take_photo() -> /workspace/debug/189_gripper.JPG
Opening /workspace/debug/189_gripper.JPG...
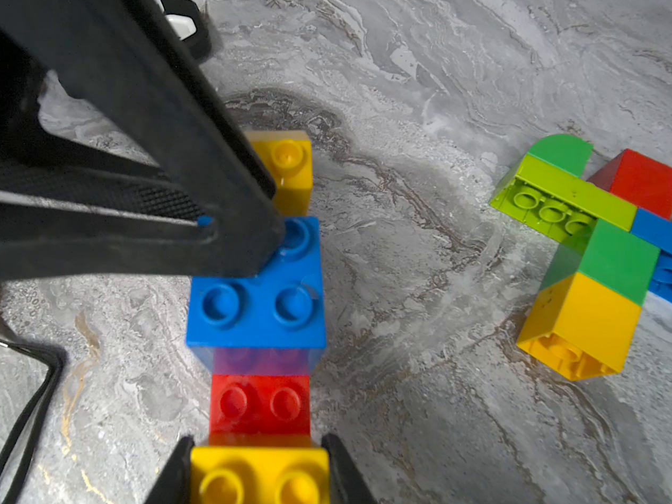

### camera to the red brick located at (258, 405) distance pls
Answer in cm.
I'd say 9.2 centimetres.

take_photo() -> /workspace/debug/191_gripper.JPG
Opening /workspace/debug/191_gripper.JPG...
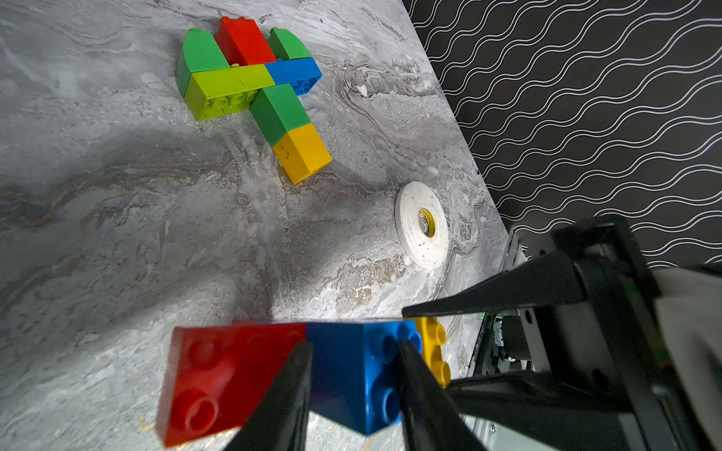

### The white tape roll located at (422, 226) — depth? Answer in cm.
It's roughly 37.3 centimetres from the lens.

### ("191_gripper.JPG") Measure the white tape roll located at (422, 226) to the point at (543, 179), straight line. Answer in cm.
Roughly 38.9 centimetres.

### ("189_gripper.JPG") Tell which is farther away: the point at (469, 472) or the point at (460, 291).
That's the point at (460, 291).

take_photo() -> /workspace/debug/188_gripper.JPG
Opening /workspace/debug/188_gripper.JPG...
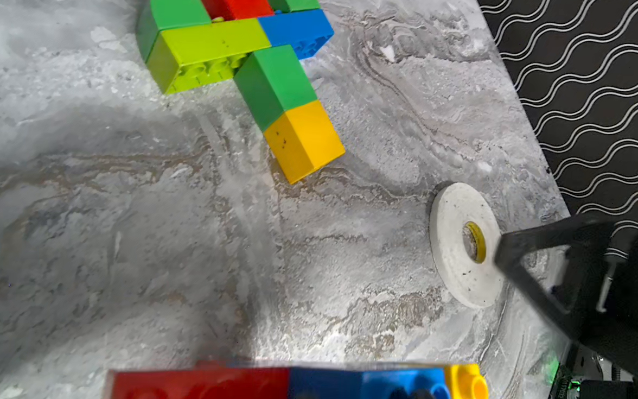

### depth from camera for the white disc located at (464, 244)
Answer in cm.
About 35.4 centimetres from the camera.

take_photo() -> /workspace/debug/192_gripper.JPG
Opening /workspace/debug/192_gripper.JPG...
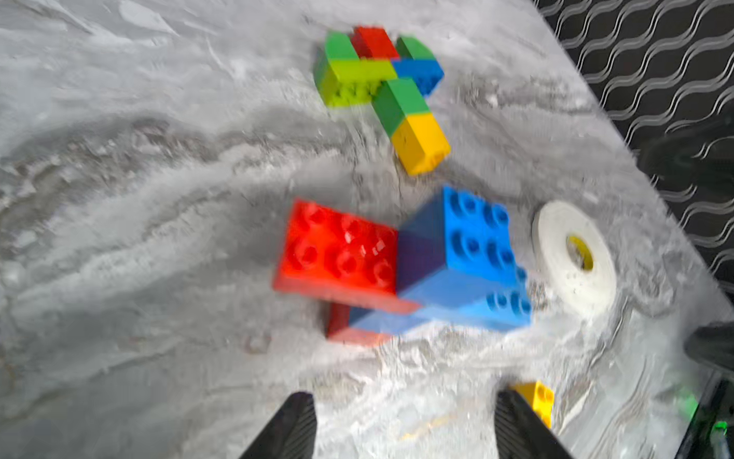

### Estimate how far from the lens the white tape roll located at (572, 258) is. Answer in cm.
36.3 centimetres.

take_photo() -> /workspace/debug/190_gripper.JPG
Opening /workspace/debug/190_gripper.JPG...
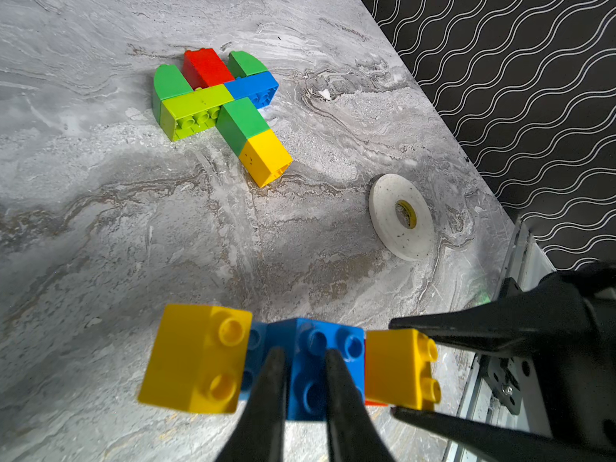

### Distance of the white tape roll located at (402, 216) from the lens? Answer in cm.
I'd say 37.1 centimetres.

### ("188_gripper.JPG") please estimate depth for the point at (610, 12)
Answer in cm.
47.9 centimetres.

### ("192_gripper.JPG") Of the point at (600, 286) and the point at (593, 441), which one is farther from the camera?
Farther: the point at (600, 286)

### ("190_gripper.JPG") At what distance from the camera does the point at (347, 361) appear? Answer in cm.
The point at (347, 361) sits about 10.4 centimetres away.

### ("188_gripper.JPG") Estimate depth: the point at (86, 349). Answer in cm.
Around 17.2 centimetres.

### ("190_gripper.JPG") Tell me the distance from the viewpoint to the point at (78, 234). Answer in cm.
About 18.2 centimetres from the camera.

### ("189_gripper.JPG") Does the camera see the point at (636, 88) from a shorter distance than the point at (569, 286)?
no

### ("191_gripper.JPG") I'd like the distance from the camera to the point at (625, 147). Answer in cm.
Depth: 47.0 centimetres.

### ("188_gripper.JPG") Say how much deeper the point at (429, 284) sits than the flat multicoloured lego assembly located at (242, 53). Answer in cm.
7.9 centimetres.

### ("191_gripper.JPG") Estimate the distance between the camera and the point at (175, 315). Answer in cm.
Looks like 16.2 centimetres.

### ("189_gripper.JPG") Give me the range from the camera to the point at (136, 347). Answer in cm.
The point at (136, 347) sits about 19.4 centimetres away.

